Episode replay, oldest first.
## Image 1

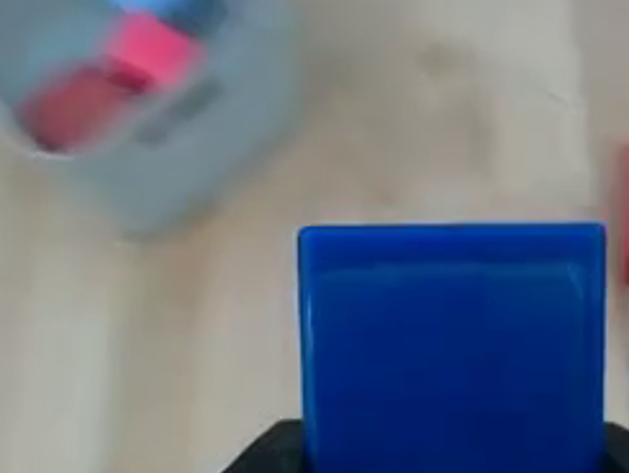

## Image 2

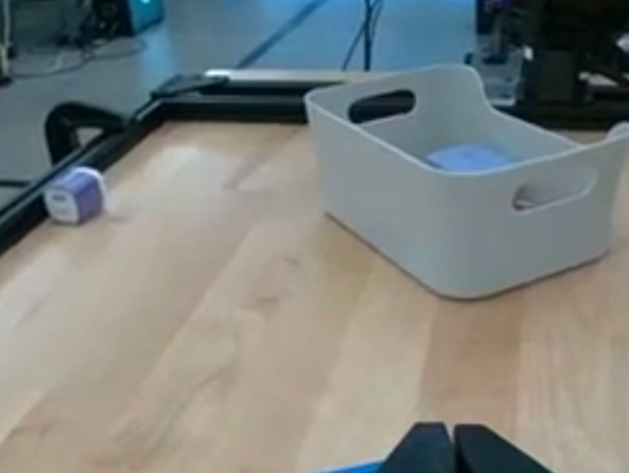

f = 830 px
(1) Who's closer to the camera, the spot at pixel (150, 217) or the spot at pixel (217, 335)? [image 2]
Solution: spot at pixel (217, 335)
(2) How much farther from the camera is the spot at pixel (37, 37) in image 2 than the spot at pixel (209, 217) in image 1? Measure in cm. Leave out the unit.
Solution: 431.3
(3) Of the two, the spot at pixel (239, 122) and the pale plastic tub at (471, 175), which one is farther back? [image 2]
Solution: spot at pixel (239, 122)
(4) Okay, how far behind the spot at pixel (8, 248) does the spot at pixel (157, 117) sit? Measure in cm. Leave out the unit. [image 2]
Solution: 22.3
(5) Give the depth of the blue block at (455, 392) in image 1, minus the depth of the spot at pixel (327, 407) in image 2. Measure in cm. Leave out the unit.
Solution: -30.9
